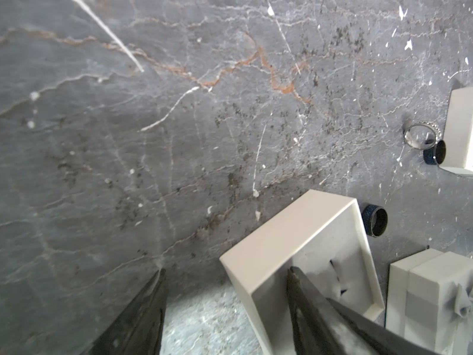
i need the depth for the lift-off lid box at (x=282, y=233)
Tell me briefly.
I'd estimate 10.2 cm.
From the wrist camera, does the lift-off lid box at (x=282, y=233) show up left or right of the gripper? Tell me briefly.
I'm going with right.
